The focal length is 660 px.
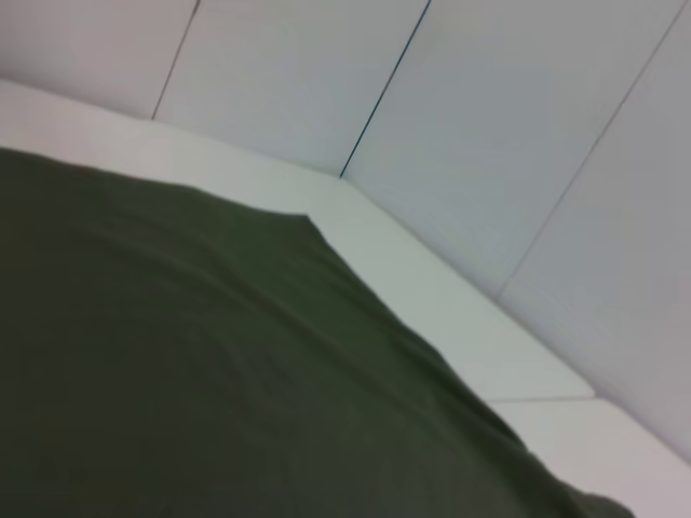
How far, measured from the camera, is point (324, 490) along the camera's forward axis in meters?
0.400

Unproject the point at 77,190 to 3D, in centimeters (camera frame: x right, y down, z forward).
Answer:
(-23.5, -6.6, 59.7)

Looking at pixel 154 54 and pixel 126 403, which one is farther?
pixel 154 54

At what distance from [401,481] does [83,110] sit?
614 millimetres

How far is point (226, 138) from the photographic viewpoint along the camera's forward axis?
1002 mm

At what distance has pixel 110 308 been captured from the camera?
18.18 inches

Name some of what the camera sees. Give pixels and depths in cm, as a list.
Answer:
- white table (432, 291): 86.3 cm

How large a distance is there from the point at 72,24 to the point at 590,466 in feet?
2.474

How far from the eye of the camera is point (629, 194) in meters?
0.856

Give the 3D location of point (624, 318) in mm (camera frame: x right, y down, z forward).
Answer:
(364, 71, 844)

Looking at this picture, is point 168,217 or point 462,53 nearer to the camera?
point 168,217

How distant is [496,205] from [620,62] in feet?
0.822

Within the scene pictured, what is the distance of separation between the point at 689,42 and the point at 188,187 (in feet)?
2.095

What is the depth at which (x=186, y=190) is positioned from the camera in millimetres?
731

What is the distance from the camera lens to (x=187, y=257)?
0.588 metres

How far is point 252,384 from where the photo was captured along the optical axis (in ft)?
1.516

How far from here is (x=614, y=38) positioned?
0.888 metres

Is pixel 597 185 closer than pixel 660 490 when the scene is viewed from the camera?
No
